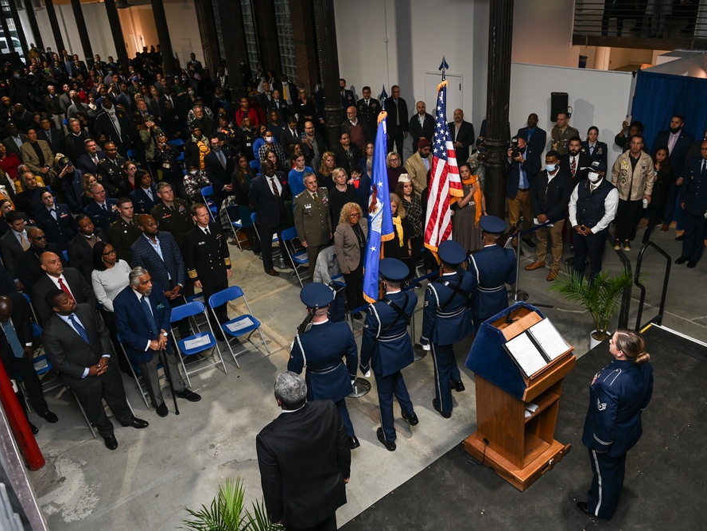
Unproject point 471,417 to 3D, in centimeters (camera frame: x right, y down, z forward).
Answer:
(122, 157, 616)

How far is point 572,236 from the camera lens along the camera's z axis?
338 inches

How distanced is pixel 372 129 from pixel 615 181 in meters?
5.91

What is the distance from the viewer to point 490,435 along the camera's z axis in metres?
5.28

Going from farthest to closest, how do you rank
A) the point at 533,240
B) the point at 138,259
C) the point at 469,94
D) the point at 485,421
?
the point at 469,94 > the point at 533,240 > the point at 138,259 > the point at 485,421

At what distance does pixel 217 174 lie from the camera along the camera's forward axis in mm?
10249

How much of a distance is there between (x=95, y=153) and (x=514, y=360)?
834 centimetres

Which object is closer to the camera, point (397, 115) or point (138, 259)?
point (138, 259)

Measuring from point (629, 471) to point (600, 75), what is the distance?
7.27 metres

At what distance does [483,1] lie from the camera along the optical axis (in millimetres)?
11323

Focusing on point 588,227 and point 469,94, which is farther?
point 469,94

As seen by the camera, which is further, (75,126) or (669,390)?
(75,126)

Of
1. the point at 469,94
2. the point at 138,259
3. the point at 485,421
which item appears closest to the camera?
the point at 485,421

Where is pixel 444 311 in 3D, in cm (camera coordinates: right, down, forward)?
(88, 44, 573)

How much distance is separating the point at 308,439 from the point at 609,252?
704 centimetres

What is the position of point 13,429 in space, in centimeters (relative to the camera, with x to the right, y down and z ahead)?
(-317, 152, 565)

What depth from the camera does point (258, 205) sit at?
29.1 feet

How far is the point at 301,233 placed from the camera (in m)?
8.35

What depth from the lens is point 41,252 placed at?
7.09 metres

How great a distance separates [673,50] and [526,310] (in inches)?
353

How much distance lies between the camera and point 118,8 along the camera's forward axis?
91.7ft

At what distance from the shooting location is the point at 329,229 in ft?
27.5

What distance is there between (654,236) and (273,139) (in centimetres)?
667
